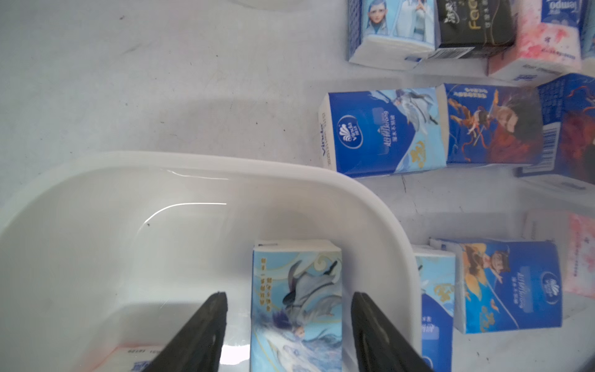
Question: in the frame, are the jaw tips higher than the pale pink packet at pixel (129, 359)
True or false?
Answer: True.

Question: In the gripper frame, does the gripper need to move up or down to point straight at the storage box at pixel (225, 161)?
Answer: Up.

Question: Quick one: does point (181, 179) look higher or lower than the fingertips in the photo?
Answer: Higher.

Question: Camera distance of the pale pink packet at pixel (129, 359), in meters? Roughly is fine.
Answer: 0.12 m.

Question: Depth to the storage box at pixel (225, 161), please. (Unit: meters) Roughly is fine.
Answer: 0.08 m.

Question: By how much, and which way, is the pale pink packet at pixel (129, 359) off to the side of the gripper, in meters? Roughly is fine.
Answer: Left by 0.10 m.

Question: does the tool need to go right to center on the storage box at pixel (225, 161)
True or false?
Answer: False.

